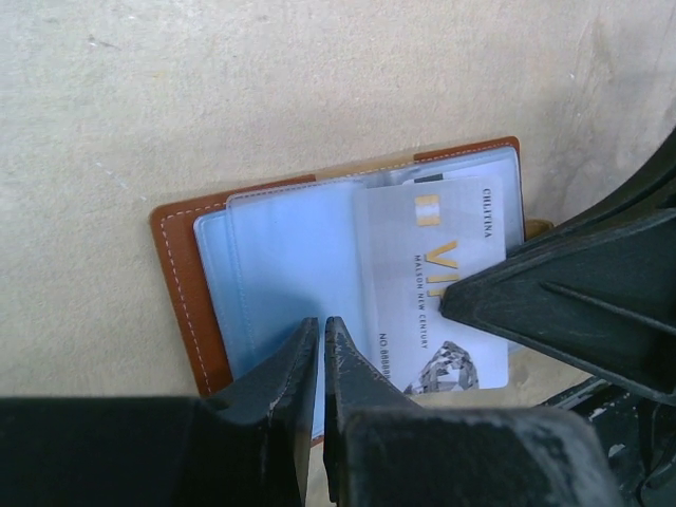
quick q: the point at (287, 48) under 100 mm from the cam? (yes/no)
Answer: No
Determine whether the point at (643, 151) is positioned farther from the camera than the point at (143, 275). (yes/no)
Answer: Yes
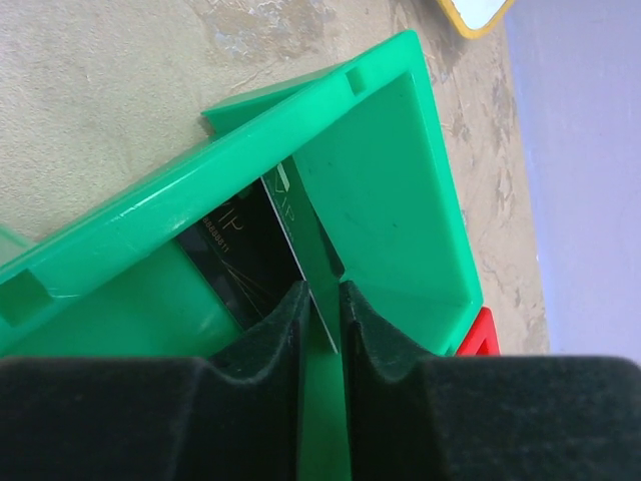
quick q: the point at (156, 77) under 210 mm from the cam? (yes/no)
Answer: Yes
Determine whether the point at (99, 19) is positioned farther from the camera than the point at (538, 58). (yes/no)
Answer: No
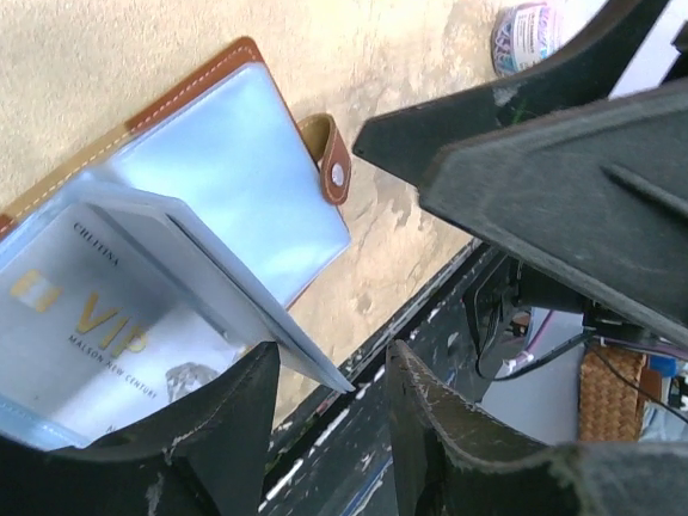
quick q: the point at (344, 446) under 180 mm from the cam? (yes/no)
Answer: No
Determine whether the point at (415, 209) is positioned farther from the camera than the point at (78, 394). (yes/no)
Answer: Yes
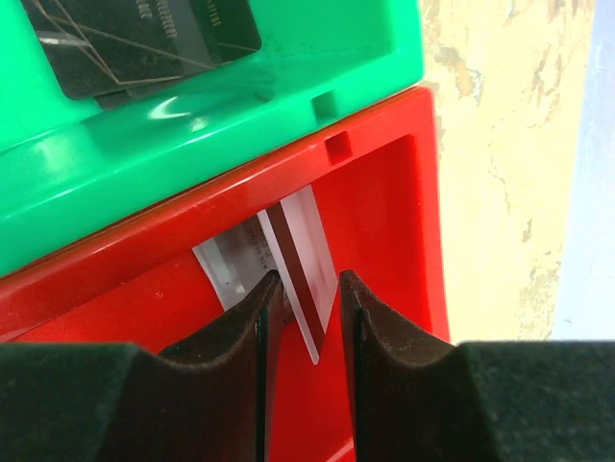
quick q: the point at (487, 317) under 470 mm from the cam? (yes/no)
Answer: Yes
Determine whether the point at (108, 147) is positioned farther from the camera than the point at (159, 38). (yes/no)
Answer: No
